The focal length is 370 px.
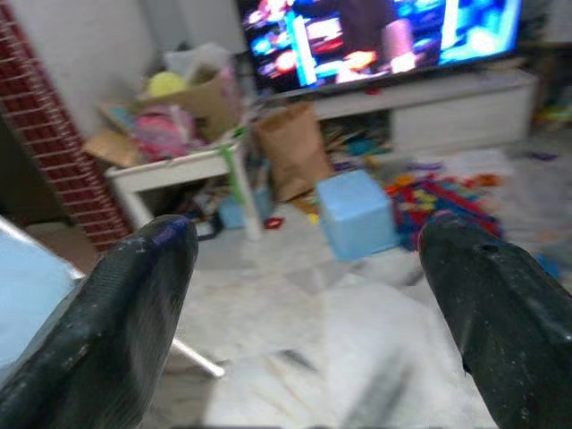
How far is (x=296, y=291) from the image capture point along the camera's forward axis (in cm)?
109.8

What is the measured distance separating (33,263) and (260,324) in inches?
23.10

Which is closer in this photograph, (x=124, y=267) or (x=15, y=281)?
(x=124, y=267)

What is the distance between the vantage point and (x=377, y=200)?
3.671ft

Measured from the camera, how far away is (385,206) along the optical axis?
43.23 inches

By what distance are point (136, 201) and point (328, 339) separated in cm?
79.8

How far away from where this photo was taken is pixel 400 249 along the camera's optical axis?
115.4cm

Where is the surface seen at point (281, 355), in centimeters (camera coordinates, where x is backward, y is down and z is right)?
(-93.4, 36.3, -1.6)

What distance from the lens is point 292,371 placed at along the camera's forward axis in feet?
2.94

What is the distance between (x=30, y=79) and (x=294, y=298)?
970mm

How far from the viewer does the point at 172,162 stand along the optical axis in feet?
3.82

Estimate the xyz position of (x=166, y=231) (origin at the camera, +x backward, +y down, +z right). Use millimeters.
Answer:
(-81, 4, -27)

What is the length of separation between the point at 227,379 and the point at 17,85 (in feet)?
3.25

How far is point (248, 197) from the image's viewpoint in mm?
1247

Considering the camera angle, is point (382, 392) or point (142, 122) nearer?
point (382, 392)

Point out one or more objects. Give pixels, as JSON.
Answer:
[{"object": "blue box", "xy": [357, 213]}, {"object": "paper bag", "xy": [291, 147]}]

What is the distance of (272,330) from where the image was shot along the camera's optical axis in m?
1.00
